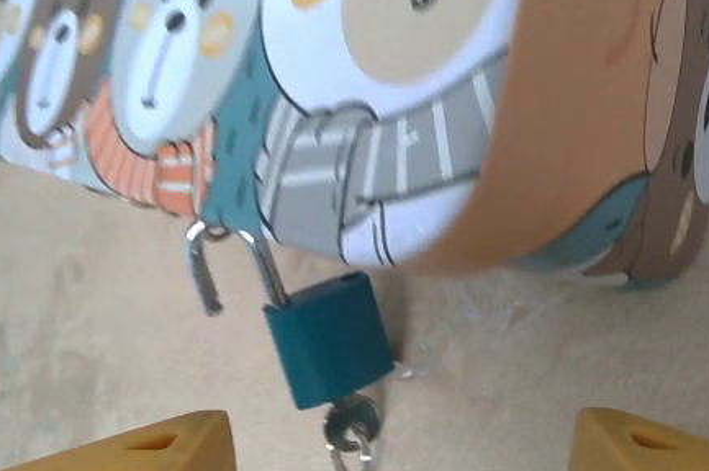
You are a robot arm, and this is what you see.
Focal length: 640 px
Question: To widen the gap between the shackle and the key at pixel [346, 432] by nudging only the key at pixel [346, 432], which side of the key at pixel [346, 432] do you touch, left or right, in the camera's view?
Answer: Left.

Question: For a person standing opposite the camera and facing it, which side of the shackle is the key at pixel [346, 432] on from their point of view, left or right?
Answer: Left.

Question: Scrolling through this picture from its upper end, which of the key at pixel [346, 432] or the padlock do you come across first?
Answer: The padlock.

